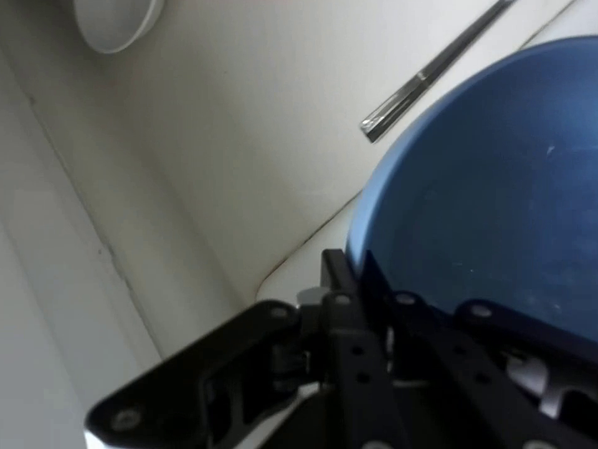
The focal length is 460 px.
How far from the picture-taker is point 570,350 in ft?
0.355

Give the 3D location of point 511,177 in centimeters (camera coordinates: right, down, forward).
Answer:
(8.0, -1.8, 18.0)

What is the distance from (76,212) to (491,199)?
0.315m

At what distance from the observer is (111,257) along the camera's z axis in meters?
0.358

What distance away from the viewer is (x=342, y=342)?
0.101 meters

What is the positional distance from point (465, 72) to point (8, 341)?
0.331m

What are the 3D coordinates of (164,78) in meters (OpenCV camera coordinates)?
(-0.139, -0.150, 0.464)

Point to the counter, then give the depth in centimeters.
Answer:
(238, 130), 41.6 centimeters

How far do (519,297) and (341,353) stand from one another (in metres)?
0.118

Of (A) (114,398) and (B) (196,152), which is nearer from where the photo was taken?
(A) (114,398)

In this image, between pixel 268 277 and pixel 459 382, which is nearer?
pixel 459 382

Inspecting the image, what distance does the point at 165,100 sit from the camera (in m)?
0.466

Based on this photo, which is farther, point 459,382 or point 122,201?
point 122,201

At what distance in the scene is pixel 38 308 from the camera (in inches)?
11.19

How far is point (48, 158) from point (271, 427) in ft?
1.182

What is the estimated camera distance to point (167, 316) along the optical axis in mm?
363

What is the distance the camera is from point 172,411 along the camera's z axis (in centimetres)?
8.5

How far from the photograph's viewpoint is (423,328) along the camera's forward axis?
0.359 feet

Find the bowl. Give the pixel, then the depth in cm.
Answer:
(488, 188), 18.1 cm
